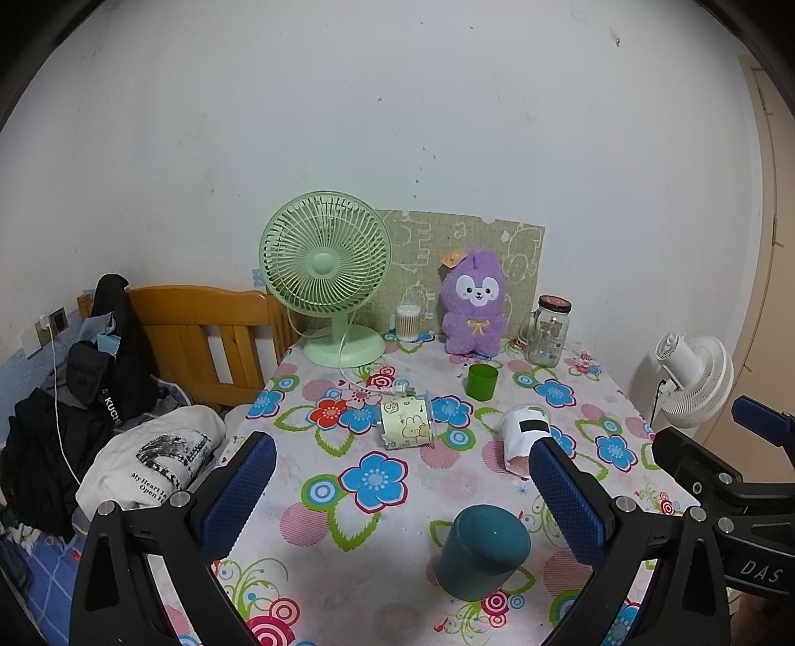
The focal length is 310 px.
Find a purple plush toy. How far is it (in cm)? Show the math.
Position in the image: (473, 288)
Opposite edges: (472, 252), (475, 352)
Size in pixels = √((475 − 472)² + (352 − 252)²) = 100 px
Actual size ≈ 21.5 cm
Depth = focal length × actual size ÷ size in pixels = 310 × 21.5 ÷ 100 = 66.7 cm
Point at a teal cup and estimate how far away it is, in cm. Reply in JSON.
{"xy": [487, 543], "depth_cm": 17.5}
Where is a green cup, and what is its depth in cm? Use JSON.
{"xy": [481, 377], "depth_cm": 52.1}
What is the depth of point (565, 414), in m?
0.464
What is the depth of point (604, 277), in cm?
65.4
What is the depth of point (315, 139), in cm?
53.4
